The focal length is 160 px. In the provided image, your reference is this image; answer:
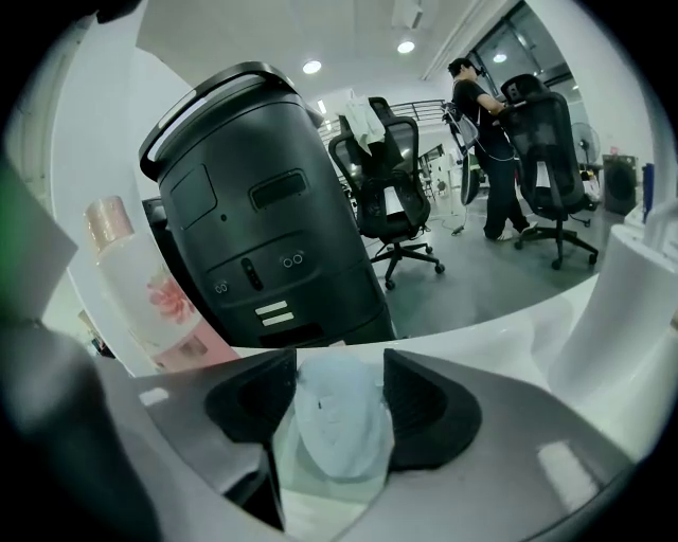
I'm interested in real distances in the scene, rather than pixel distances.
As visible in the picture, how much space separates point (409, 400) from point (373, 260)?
4.246ft

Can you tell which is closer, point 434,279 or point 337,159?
point 337,159

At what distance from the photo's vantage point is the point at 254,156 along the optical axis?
278 millimetres

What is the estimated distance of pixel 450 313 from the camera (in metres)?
0.73

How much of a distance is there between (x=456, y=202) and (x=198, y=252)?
11.047ft

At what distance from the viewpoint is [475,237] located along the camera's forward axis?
1266mm

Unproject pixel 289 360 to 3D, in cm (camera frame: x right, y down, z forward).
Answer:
(-2.9, 5.2, 8.4)

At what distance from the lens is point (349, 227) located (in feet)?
1.29

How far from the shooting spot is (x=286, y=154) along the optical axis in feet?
0.95

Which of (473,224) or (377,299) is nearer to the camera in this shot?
(377,299)

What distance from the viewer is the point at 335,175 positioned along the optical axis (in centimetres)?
37.1

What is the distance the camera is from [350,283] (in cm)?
41.4

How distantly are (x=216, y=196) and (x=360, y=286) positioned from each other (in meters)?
0.43

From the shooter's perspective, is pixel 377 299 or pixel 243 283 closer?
pixel 243 283

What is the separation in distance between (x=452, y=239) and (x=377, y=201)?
104.9 cm

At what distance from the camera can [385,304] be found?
506 mm

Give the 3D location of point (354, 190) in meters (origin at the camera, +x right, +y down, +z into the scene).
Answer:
(0.097, -0.501, 0.925)
